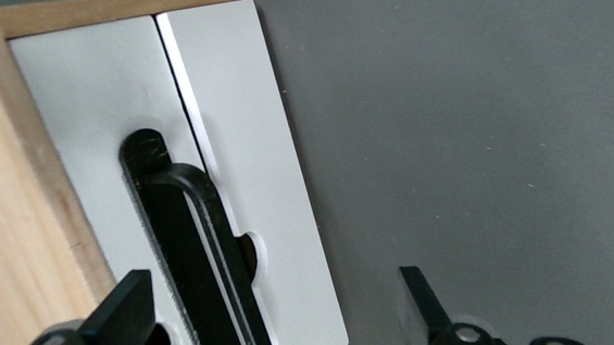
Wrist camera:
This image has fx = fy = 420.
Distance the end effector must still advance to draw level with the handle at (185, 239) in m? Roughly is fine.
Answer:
Around 0.05 m
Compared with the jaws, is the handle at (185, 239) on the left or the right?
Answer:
Left
